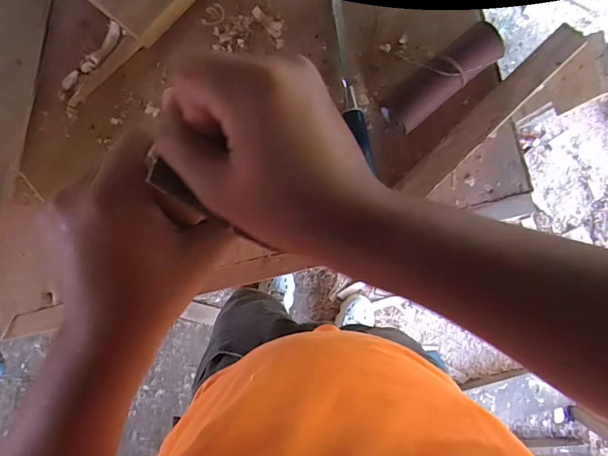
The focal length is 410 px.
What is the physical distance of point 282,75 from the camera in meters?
0.173

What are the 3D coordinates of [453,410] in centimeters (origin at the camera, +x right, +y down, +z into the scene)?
(11.3, 13.7, 31.1)

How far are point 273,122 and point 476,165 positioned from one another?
0.242 meters

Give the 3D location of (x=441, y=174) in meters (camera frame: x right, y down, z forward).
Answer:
(0.113, -0.044, 0.340)

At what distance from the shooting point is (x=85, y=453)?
24.3 centimetres

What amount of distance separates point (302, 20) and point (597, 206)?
1.314 metres

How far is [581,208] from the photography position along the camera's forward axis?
4.291 feet

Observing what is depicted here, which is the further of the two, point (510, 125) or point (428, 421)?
point (510, 125)

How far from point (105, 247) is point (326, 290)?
112.3 cm

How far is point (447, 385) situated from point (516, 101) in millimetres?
246

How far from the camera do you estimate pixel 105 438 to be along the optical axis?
0.253 m

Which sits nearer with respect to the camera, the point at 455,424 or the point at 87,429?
the point at 87,429

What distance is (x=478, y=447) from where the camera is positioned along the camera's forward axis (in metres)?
0.267

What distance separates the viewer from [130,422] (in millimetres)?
1269

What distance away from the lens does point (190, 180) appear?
0.643ft

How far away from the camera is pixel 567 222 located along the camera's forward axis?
129.1 centimetres

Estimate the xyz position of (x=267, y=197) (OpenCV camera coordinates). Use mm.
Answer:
(-16, -14, 182)

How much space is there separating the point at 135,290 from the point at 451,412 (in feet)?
0.795

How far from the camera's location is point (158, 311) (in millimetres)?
235

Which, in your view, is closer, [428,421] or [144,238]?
[144,238]

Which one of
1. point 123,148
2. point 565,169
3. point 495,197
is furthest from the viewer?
point 565,169

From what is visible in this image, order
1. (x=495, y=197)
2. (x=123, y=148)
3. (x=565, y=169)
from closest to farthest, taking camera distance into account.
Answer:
1. (x=123, y=148)
2. (x=495, y=197)
3. (x=565, y=169)

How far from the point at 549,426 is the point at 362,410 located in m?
1.304
